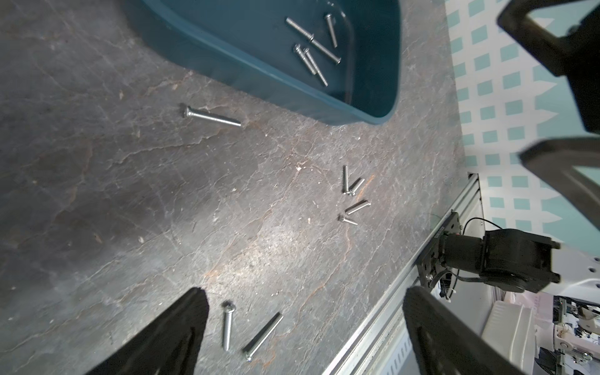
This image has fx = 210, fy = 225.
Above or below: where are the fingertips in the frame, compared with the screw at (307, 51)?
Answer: below
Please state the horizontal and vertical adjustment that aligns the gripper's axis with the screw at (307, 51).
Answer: 0.5 centimeters right; 10.3 centimeters up
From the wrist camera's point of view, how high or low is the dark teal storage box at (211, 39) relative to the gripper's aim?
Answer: 10.1 centimeters up
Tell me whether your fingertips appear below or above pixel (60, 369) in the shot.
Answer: above
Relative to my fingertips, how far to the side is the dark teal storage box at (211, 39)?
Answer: 4.7 centimeters left
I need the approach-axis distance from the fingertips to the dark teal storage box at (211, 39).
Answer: approx. 6.6 centimeters
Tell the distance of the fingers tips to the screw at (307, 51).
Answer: approx. 21.8 centimeters
